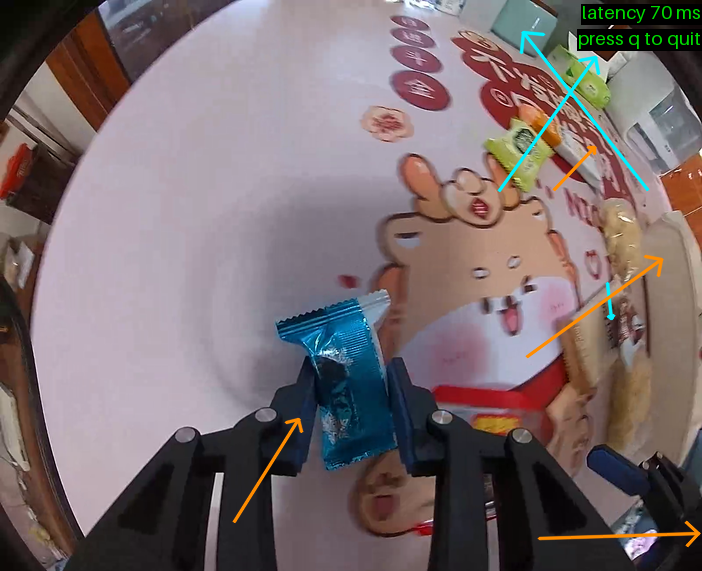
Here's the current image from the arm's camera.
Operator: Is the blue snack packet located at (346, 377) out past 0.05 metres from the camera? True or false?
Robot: True
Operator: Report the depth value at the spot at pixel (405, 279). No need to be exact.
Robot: I'd estimate 0.14 metres.
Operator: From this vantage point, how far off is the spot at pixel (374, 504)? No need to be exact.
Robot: Its depth is about 0.12 metres.
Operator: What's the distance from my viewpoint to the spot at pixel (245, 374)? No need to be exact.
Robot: Its depth is about 0.12 metres.
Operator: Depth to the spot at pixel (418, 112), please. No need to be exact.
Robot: 0.17 metres.
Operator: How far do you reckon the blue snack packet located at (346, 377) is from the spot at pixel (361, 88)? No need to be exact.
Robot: I'd say 0.21 metres.
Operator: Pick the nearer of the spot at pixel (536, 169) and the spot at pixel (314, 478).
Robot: That would be the spot at pixel (314, 478).
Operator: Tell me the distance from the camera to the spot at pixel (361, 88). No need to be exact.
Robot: Close to 0.17 metres.
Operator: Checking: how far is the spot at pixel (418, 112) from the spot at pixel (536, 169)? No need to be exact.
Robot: It's about 0.10 metres.
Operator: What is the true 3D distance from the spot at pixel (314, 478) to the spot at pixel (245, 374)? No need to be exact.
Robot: The distance is about 0.07 metres.
